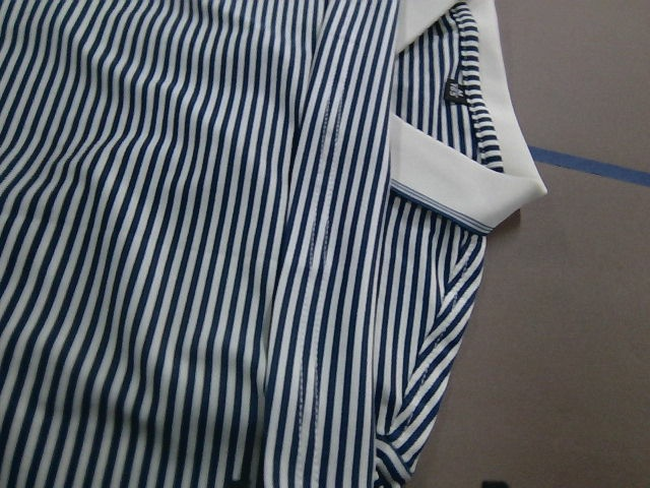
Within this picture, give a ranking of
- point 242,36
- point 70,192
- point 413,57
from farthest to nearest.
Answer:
point 413,57 → point 242,36 → point 70,192

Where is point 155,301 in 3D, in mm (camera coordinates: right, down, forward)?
(-73, 25, 203)

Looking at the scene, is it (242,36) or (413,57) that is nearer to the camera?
(242,36)

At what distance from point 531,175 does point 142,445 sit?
0.229m

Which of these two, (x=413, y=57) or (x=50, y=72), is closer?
(x=50, y=72)

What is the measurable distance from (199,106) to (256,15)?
7.8 centimetres

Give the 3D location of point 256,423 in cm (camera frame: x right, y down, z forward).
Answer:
(-2.9, 7.4, 19.2)

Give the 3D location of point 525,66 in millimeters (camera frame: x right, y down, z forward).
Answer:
(130, -115, 306)

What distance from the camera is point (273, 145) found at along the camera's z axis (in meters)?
0.247

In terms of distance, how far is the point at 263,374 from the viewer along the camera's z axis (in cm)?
19.8

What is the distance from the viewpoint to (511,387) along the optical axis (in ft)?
0.729

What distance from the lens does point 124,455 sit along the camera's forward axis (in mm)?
182

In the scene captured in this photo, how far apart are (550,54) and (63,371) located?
336 millimetres

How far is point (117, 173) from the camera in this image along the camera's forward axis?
0.224 meters

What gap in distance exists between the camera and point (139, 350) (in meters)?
0.192

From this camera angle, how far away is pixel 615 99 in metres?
0.308

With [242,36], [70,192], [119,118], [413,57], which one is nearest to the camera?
[70,192]

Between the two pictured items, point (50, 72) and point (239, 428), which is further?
point (50, 72)

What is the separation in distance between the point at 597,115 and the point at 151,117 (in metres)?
0.270

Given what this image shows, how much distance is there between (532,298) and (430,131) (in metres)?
0.108

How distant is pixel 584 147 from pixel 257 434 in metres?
0.250

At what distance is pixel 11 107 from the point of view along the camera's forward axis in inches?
9.10

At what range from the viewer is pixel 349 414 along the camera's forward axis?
195 mm
